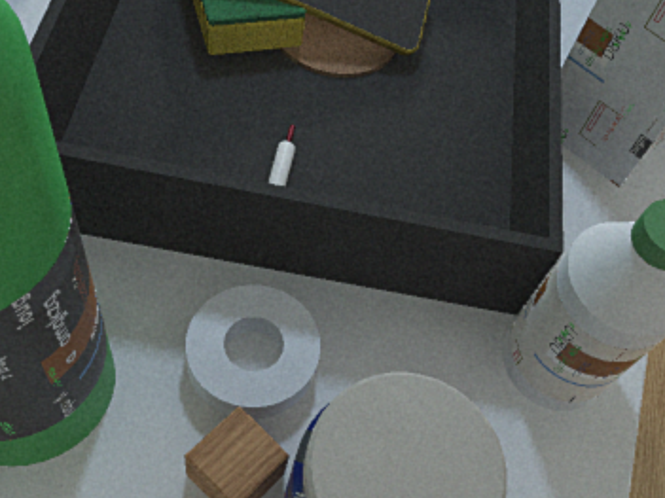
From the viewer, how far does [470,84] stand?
1.870 ft

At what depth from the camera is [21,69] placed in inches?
8.93

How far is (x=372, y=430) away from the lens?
0.998 ft

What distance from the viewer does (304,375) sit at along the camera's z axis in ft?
1.379

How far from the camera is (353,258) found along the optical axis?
0.450 metres

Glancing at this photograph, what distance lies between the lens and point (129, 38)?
1.801ft
